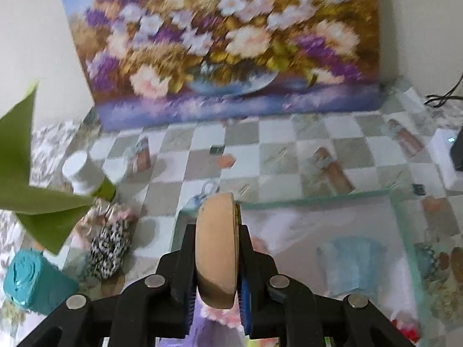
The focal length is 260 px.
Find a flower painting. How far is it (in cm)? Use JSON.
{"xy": [230, 27], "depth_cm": 39.2}
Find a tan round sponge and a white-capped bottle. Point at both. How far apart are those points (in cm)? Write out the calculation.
Tan round sponge: pixel (215, 250), depth ~ 8.6 cm
White-capped bottle: pixel (85, 172), depth ~ 34.5 cm
Offset in the image plane ~ 18.8 cm
Depth offset = 34.5 - 8.6 = 25.9 cm
Distance = sqrt(offset in the image plane**2 + depth offset**2) = sqrt(18.8**2 + 25.9**2) = 32.0 cm
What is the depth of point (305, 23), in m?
0.363
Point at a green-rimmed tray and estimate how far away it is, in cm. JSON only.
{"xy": [402, 220], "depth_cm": 25.5}
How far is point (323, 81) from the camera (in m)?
0.416
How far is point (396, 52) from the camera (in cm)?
41.3
